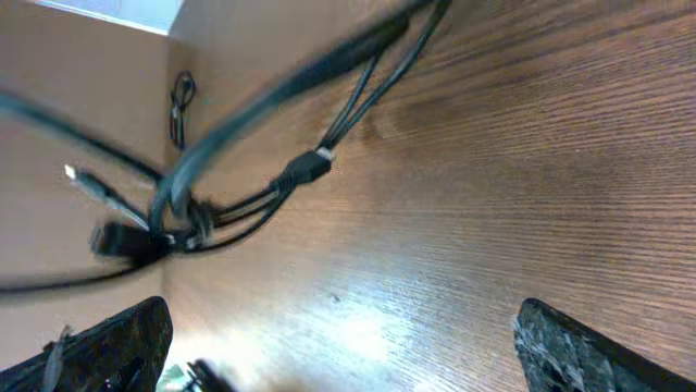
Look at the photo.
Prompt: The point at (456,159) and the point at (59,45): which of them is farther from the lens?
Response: The point at (59,45)

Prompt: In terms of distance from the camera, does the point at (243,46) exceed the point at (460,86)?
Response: Yes

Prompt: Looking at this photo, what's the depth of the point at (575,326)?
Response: 0.076 meters

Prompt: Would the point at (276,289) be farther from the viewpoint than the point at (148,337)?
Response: Yes

